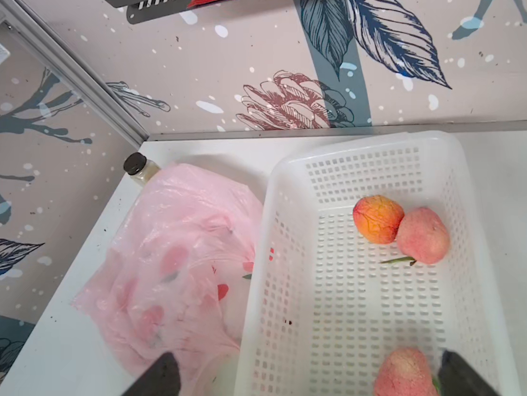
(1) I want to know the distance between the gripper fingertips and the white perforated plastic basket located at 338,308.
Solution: 371 mm
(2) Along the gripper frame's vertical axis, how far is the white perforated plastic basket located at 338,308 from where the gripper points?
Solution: 255 mm down
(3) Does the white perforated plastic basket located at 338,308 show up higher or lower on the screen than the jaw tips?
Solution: higher
